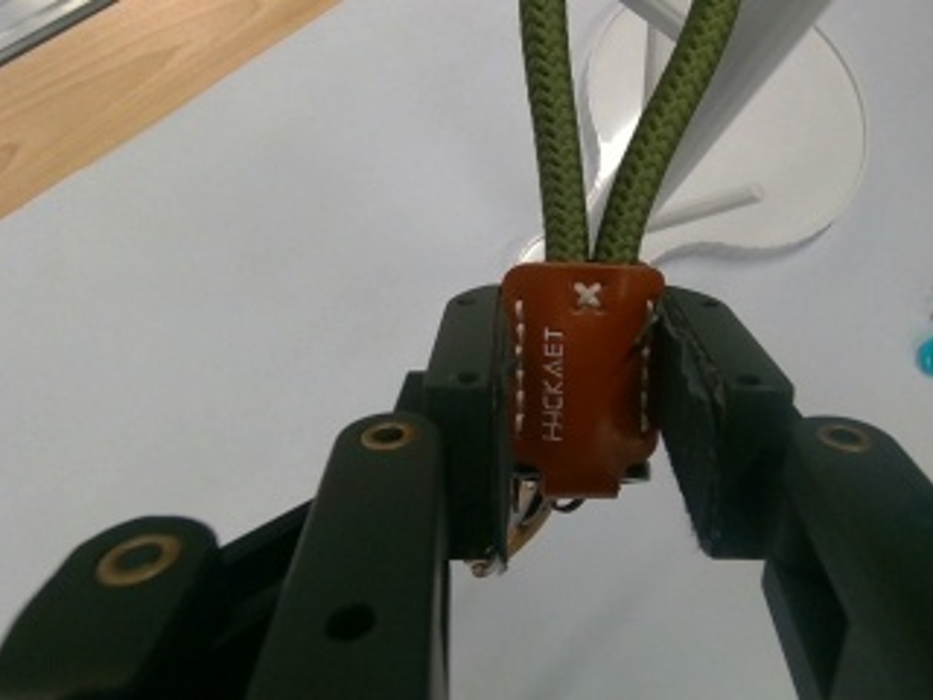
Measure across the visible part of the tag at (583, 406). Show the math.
True size ≈ 3.5 cm
Endpoints: (583, 263), (583, 497)
Apparent size = 497 − 263 = 234 px
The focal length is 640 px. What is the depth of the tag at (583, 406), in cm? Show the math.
Distance from the camera = focal length × true size / apparent size = 640 × 3.5 / 234 = 9.6 cm
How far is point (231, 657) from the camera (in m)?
0.061
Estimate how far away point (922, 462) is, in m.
0.343
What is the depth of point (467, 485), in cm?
7.7
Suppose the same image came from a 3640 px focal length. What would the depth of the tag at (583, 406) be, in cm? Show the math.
Distance from the camera = focal length × true size / apparent size = 3640 × 3.5 / 234 = 54.4 cm
